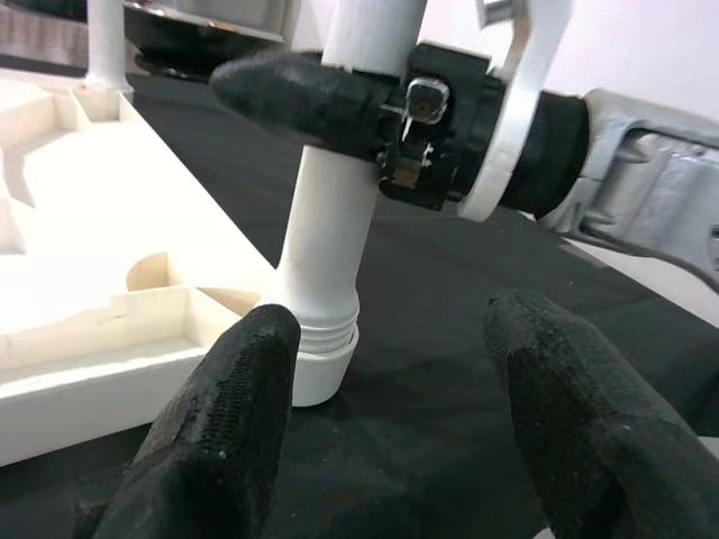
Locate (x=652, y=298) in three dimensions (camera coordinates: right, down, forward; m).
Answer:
(0.340, 0.040, 0.539)

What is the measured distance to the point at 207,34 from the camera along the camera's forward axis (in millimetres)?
876

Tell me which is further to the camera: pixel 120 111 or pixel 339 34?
pixel 120 111

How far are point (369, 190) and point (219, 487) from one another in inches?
5.35

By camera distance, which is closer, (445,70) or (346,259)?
(445,70)

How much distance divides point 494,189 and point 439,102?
0.033 meters

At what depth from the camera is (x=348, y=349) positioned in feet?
0.769

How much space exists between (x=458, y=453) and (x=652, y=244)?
14.6 cm

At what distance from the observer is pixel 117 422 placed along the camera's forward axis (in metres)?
0.182

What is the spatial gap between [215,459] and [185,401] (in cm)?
1.1

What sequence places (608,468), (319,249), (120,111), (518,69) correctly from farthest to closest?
1. (120,111)
2. (319,249)
3. (518,69)
4. (608,468)

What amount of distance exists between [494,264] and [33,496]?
0.415 meters

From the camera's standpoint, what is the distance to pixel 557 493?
2.58 inches

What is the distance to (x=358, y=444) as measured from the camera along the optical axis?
8.88 inches

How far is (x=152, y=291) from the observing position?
20.1 cm

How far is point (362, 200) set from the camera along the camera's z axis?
0.182 meters

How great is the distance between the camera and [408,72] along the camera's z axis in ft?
0.476

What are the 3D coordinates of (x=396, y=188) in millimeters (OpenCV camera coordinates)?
(11, -28, 165)

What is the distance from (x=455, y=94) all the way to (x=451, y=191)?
32 millimetres

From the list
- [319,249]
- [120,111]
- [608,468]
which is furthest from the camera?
[120,111]

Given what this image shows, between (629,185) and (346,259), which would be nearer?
(629,185)

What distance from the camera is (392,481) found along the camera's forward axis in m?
0.215

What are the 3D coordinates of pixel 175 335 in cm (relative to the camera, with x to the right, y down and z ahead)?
(-9.2, 3.4, 21.7)
